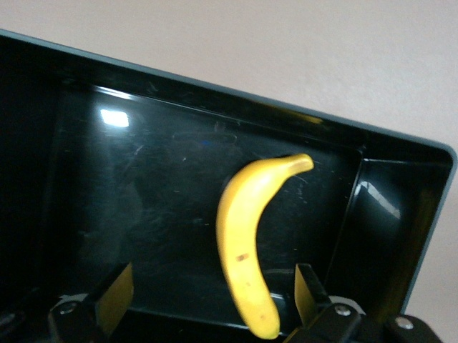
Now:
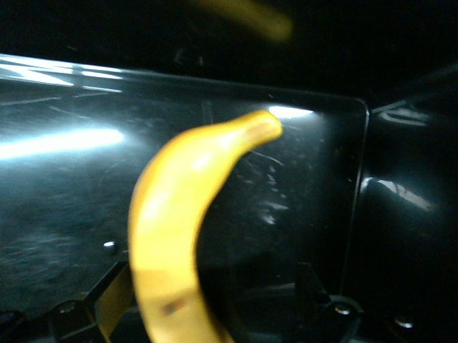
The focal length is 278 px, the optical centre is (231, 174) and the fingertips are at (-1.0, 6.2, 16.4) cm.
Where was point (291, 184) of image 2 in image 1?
[311, 195]
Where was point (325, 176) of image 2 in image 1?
[332, 193]
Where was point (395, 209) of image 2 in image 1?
[374, 212]
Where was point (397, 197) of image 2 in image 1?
[376, 204]
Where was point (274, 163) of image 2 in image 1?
[302, 182]
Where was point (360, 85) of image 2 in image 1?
[360, 144]
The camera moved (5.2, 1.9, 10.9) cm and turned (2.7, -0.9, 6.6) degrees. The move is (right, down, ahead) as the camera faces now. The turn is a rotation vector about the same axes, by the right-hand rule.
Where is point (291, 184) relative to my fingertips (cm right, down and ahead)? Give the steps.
Same point in image 1: (311, 195)
Lens distortion: small
With the camera's turn undone = (311, 195) rotated by (-2.7, 0.9, -6.6) degrees = (319, 199)
Shift in x = 319 - 291 = 28 px
Pixels from centre = 319 - 231 = 88 px
Depth = (focal length × move right - pixels from centre × move ahead) / shift = (278 × 5.2 - 88 × 10.9) / 28 = (1445.6 - 959.2) / 28 = 486.4 / 28 = 17.4 cm
Right of the camera = (x - centre x) × depth / focal length = (291 - 231) × 17.4 / 278 = 3.8 cm
Down from the camera = (y - centre y) × depth / focal length = (184 - 174) × 17.4 / 278 = 0.6 cm
Offset = (right, down, depth) - fingertips = (3.8, 0.6, 17.4) - (-1.0, 6.2, 16.4) = (4.8, -5.6, 1.0) cm
Would the fingertips close on that exact spot? no
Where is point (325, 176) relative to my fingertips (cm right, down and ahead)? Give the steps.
Same point in image 1: (332, 193)
Lens distortion: small, but there's too little parallax to triangulate reliably
Estimated depth ≈ 17.2 cm
Right of the camera = (x - centre x) × depth / focal length = (325 - 231) × 17.2 / 278 = 5.8 cm
Down from the camera = (y - centre y) × depth / focal length = (176 - 174) × 17.2 / 278 = 0.1 cm
Offset = (right, down, depth) - fingertips = (5.8, 0.1, 17.2) - (-1.0, 6.2, 16.4) = (6.8, -6.1, 0.8) cm
Would the fingertips close on that exact spot? no
